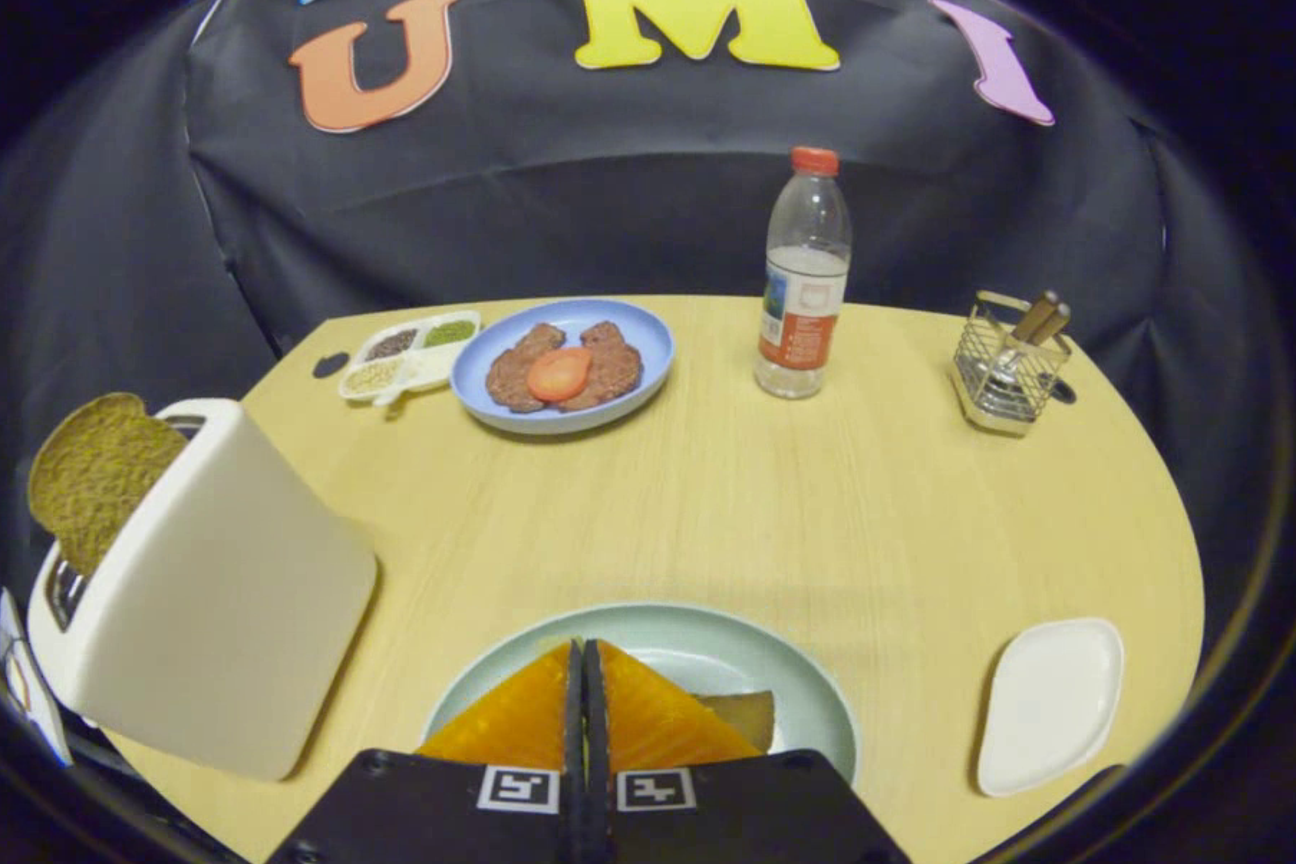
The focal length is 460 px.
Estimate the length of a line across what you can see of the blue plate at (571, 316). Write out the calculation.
Physical span ≈ 21.0 cm
Opposite edges: (455, 391), (673, 343)
Apparent span = sqrt((673 - 455)^2 + (391 - 343)^2) = 223 px
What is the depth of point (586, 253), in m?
0.630
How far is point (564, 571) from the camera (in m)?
0.271
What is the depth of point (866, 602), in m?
0.223
